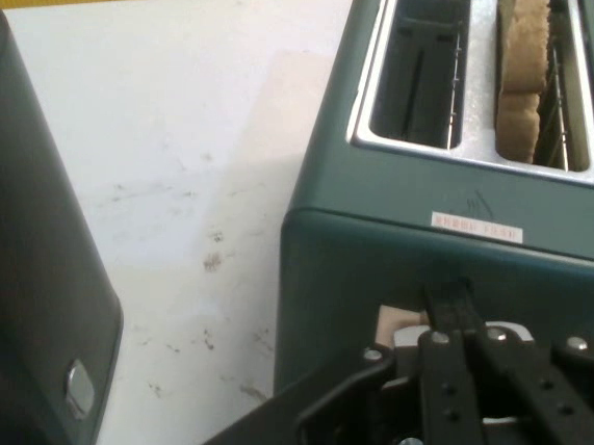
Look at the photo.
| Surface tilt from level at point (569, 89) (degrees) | 76 |
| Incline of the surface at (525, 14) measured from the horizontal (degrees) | 26 |
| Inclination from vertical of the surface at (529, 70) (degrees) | 18 |
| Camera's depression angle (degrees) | 49 |
